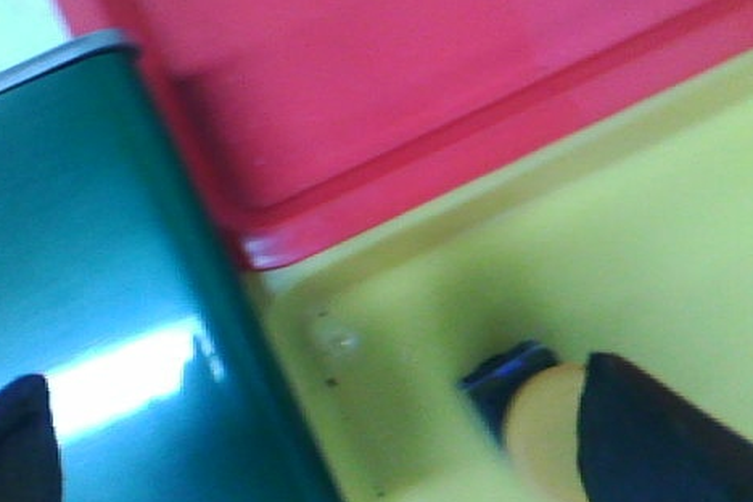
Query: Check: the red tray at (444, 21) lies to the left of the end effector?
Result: No.
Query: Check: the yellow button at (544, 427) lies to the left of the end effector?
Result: No.
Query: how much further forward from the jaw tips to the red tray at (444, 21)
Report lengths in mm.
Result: 184 millimeters in the pointing direction.
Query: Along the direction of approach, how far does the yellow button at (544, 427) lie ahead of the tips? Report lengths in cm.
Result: I'd say 8.6 centimeters.
